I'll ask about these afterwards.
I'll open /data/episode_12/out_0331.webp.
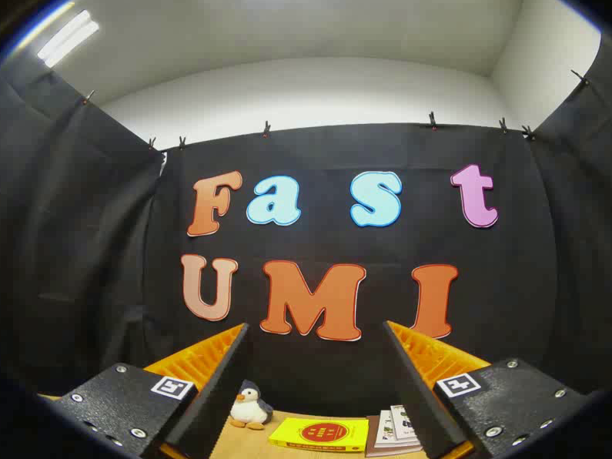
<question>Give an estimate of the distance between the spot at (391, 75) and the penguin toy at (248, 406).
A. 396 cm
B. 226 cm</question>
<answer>B</answer>
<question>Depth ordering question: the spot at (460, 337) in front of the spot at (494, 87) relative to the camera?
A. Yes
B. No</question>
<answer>A</answer>
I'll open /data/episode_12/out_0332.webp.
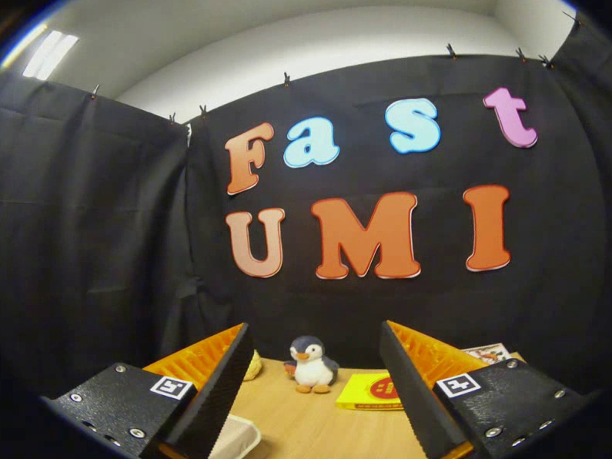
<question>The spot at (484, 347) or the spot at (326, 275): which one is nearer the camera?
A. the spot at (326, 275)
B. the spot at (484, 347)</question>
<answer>B</answer>
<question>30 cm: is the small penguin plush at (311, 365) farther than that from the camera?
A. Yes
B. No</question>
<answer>A</answer>
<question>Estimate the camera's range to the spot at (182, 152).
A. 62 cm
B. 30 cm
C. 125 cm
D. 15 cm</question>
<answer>C</answer>
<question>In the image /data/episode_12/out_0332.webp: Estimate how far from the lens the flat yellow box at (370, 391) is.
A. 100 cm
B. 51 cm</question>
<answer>B</answer>
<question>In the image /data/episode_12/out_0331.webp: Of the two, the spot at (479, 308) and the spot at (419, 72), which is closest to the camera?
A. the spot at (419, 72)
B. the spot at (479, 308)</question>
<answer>B</answer>
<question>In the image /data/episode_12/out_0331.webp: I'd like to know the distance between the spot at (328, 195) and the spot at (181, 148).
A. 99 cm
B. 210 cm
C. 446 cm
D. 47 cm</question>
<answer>A</answer>
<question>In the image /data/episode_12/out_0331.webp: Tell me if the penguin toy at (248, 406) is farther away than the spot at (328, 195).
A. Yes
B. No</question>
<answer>B</answer>
